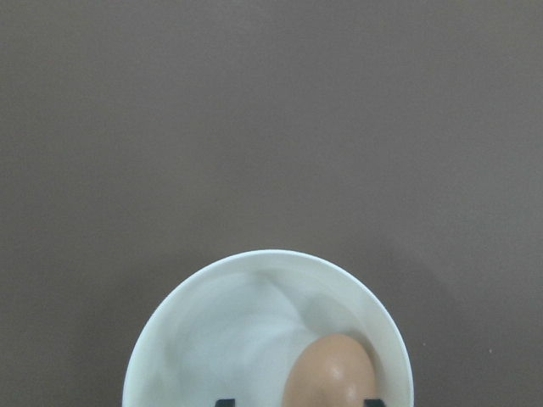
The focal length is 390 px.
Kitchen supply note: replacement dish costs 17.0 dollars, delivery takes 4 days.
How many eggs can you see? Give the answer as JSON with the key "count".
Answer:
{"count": 1}
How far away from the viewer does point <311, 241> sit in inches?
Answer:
8.5 inches
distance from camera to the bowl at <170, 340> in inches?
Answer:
7.3 inches
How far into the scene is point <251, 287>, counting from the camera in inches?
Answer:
7.8 inches
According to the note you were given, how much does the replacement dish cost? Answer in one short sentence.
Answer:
The replacement dish costs 17.0 dollars.
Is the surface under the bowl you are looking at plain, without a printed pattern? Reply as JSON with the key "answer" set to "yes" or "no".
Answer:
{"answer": "yes"}
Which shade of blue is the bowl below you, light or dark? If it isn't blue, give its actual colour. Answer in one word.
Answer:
White
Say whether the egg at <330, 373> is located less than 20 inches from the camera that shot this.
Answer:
yes
